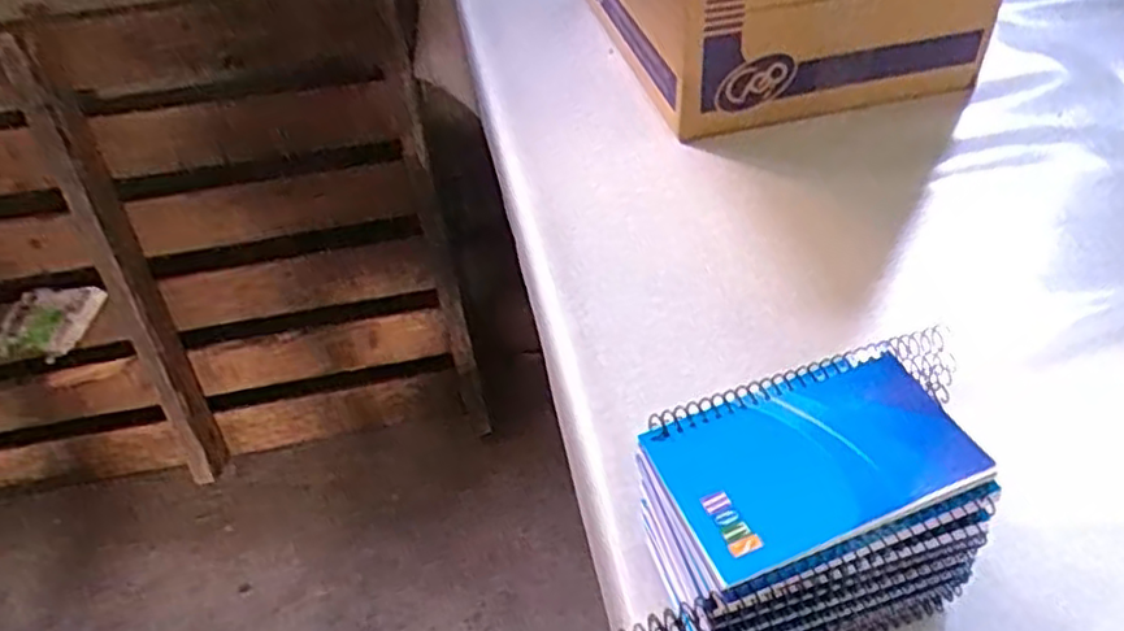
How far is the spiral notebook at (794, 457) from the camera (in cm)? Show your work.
Endpoints: (676, 513), (941, 404)
True size ≈ 12.4 cm
Size in the image = sqrt((941 - 676)^2 + (513 - 404)^2) = 287 px
Focal length ≈ 840 px
Distance = focal length * true size / size in the image = 840 * 12.4 / 287 = 36.3 cm
